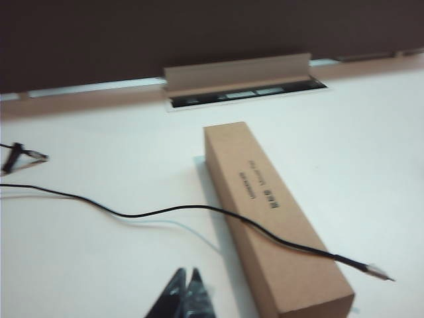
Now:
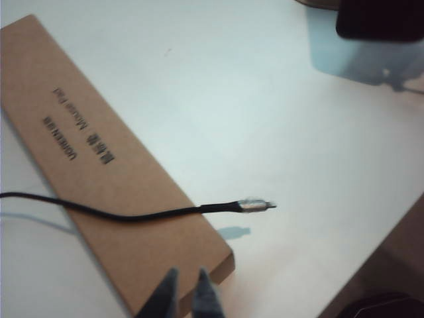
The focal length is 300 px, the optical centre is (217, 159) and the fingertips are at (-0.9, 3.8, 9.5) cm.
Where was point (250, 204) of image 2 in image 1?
[373, 269]
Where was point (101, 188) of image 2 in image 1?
[267, 219]
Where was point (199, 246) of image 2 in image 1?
[330, 279]
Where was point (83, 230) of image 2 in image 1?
[250, 238]
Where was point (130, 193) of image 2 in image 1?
[286, 229]
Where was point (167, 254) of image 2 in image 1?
[305, 274]
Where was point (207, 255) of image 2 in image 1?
[335, 287]
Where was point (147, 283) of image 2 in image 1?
[287, 285]
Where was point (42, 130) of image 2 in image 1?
[238, 178]
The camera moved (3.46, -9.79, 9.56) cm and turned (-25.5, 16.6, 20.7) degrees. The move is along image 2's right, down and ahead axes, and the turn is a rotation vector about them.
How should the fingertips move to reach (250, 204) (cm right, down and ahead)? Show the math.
Match in image 1: (373, 269)
Lens distortion: small
Without the rotation = (373, 269) rotated by (25.5, -16.6, -20.7) degrees = (275, 89)
Shift in y = 89 - 204 = -115 px
Pixels from centre = 89 - 159 = -70 px
Depth = (focal length · move down - pixels from centre · move ahead) / shift = (300 · (-9.79) - (-70) · 9.56) / (-115) = (-2937 - (-669.2)) / (-115) = -2267.8 / (-115) = 19.7 cm
Right of the camera = (x - centre x) · depth / focal length = (250 - 217) · 19.7 / 300 = 2.2 cm
Down from the camera = (y - centre y) · depth / focal length = (204 - 159) · 19.7 / 300 = 3.0 cm
Offset = (right, down, depth) - fingertips = (2.2, 3.0, 19.7) - (-0.9, 3.8, 9.5) = (3.1, -0.8, 10.2) cm
If I closed now, would that point be between the fingertips? no
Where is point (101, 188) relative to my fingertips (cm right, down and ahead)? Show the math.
Match in image 1: (267, 219)
Lens distortion: small
Without the rotation = (267, 219) rotated by (25.5, -16.6, -20.7) degrees = (173, 79)
Shift in y = 79 - 188 = -109 px
Pixels from centre = 79 - 159 = -80 px
Depth = (focal length · move down - pixels from centre · move ahead) / shift = (300 · (-9.79) - (-80) · 9.56) / (-109) = (-2937 - (-764.8)) / (-109) = -2172.2 / (-109) = 19.9 cm
Right of the camera = (x - centre x) · depth / focal length = (101 - 217) · 19.9 / 300 = -7.7 cm
Down from the camera = (y - centre y) · depth / focal length = (188 - 159) · 19.9 / 300 = 1.9 cm
Offset = (right, down, depth) - fingertips = (-7.7, 1.9, 19.9) - (-0.9, 3.8, 9.5) = (-6.8, -1.9, 10.4) cm
If I closed now, would that point be between the fingertips? no
